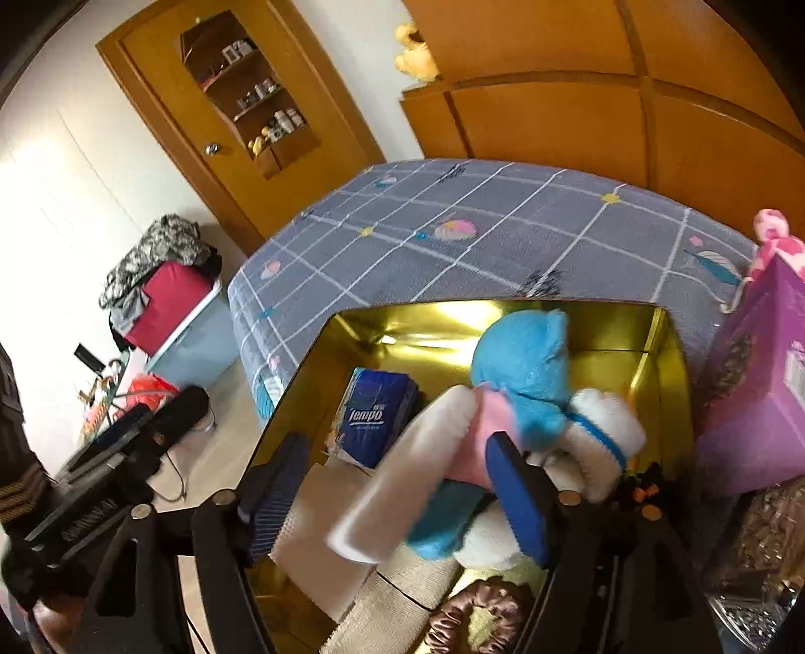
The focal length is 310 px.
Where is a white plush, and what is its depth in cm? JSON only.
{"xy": [601, 432], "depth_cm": 12.6}
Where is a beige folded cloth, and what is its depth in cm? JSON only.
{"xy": [393, 604], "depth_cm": 13.4}
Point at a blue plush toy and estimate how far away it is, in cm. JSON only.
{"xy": [523, 372], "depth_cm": 14.8}
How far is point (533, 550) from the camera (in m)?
0.06
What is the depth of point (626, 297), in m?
0.21
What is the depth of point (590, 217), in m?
0.29
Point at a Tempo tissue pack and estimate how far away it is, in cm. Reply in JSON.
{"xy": [375, 410], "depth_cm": 21.4}
